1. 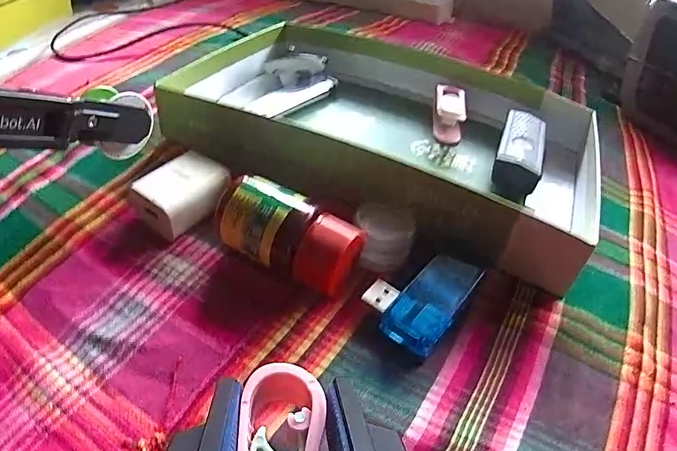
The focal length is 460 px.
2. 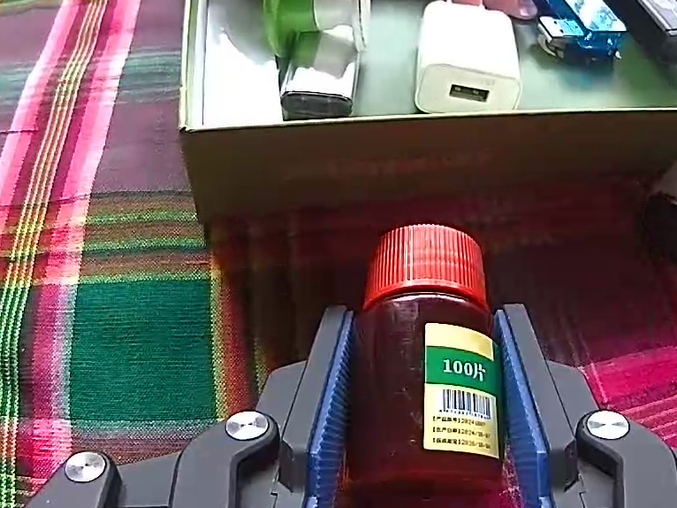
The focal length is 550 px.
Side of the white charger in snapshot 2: right.
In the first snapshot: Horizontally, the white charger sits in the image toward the left.
